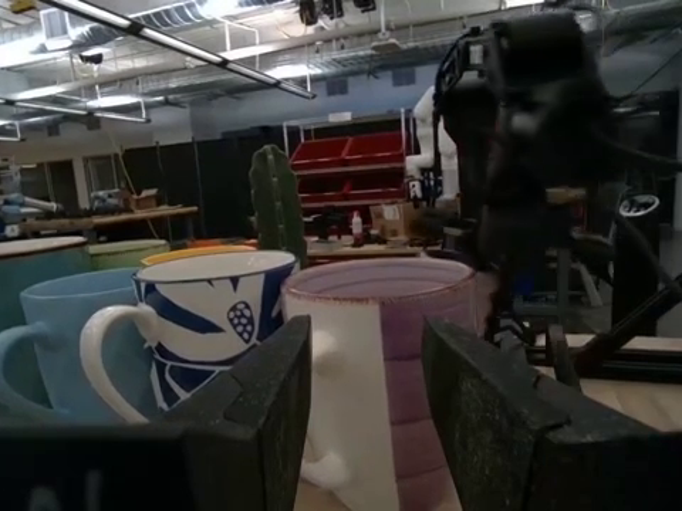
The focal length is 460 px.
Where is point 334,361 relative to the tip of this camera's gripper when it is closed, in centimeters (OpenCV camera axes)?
(-1.1, 2.1, 6.8)

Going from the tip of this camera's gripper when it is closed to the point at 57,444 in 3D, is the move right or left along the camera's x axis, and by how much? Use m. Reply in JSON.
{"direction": "left", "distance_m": 0.030}

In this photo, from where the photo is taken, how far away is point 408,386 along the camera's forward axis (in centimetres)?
17.4

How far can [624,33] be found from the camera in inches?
153.01

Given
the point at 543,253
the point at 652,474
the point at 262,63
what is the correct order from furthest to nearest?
the point at 262,63 → the point at 543,253 → the point at 652,474

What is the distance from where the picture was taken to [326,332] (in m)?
0.179

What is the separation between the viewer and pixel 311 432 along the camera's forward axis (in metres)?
0.191

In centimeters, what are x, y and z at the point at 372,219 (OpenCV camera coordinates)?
(19.0, -21.6, 276.9)

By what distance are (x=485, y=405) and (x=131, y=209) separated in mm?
3729

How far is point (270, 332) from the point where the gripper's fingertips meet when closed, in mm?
117

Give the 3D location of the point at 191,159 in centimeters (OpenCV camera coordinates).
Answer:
(-126.5, -80.8, 385.9)

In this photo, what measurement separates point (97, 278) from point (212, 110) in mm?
4822

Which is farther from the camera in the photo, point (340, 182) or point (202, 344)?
point (340, 182)

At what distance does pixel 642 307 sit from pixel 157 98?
497.9 cm

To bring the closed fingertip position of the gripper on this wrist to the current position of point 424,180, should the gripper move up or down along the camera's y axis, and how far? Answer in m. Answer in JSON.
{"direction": "up", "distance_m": 0.417}

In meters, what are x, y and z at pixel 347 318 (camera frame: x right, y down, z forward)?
(0.002, 0.024, 0.175)

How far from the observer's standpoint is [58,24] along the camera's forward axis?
139.99 inches

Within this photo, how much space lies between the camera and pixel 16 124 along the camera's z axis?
4.656 m

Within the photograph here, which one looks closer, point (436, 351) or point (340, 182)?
point (436, 351)

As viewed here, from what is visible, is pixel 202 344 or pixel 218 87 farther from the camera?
pixel 218 87

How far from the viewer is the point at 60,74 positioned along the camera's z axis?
4464mm

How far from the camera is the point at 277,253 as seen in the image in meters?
0.267

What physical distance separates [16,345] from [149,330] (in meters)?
0.078

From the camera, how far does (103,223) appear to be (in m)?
2.968

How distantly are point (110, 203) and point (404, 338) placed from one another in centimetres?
373.1

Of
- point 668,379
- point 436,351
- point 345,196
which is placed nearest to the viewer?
point 436,351

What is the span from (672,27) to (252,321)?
4957 mm
